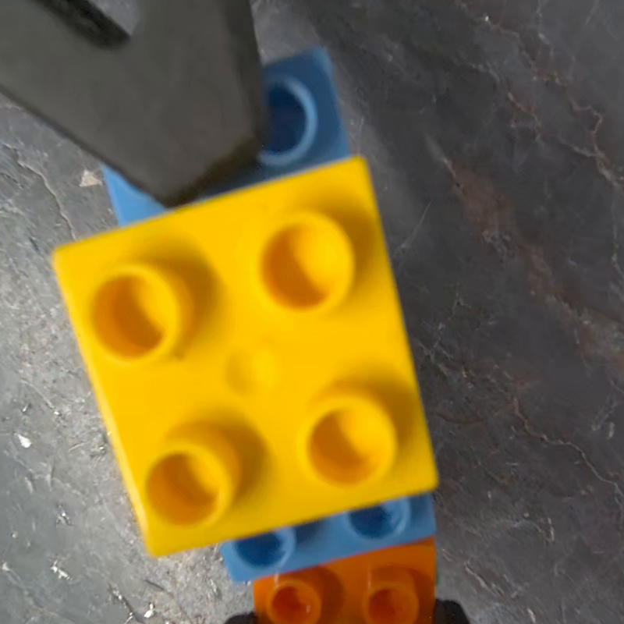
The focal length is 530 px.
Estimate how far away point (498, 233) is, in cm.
14.5
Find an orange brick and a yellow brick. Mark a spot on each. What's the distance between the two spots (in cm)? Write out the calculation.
Orange brick: pixel (345, 616), depth ~ 9.0 cm
Yellow brick: pixel (231, 304), depth ~ 5.0 cm
Offset across the image ~ 4.8 cm
Depth offset = 9.0 - 5.0 = 4.0 cm
Distance = sqrt(offset across the image**2 + depth offset**2) = sqrt(4.8**2 + 4.0**2) = 6.2 cm
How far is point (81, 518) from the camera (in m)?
0.162
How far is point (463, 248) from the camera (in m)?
0.146
